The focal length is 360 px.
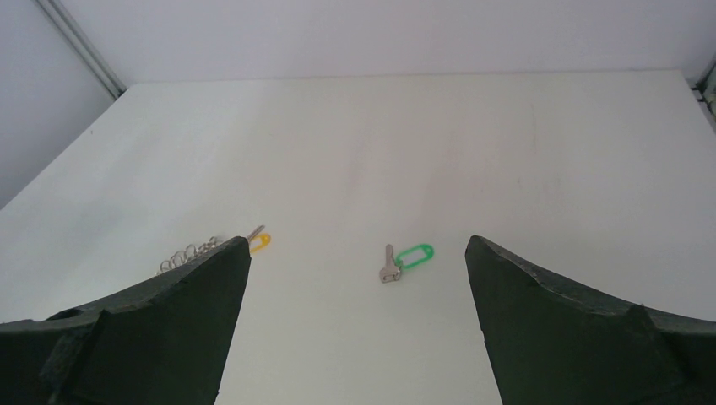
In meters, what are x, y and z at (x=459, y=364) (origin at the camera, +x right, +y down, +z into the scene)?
(0.095, 0.156, 0.350)

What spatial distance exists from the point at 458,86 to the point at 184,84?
598 millimetres

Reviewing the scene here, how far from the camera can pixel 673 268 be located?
371mm

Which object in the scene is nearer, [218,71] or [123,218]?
[123,218]

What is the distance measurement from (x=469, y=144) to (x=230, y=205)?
0.367 m

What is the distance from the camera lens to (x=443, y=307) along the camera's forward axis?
0.388 m

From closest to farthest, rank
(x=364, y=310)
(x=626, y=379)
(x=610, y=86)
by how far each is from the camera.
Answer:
(x=626, y=379)
(x=364, y=310)
(x=610, y=86)

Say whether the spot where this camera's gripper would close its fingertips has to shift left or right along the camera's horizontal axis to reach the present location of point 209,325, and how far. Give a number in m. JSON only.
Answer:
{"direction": "left", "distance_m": 0.043}

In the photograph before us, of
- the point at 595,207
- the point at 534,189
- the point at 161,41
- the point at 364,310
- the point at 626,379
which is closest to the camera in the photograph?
the point at 626,379

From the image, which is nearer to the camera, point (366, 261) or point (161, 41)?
point (366, 261)

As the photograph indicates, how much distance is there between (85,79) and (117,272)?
577 mm

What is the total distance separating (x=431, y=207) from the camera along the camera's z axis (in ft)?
1.561

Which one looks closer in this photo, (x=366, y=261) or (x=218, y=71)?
(x=366, y=261)

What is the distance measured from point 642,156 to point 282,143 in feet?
1.719

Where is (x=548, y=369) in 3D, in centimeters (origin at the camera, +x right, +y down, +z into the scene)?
(4.4, 3.9, 8.4)

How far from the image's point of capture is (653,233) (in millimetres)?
399

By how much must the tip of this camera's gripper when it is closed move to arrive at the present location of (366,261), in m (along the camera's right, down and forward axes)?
(0.009, 0.055, 0.291)

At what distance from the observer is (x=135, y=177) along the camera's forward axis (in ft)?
2.057

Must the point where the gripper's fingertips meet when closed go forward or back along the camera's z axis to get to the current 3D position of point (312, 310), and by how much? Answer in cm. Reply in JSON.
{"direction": "forward", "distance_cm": 26.3}

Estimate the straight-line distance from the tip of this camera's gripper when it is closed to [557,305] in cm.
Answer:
8.2

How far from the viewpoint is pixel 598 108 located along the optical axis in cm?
54.0

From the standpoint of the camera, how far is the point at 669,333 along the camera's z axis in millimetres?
52

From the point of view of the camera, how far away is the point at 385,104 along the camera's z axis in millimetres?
634

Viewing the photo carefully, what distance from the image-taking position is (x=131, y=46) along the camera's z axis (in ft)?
2.538

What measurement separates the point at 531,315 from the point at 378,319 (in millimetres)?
316

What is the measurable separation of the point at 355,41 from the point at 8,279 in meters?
0.656

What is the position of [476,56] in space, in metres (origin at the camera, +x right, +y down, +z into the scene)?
(0.200, -0.253, 0.626)
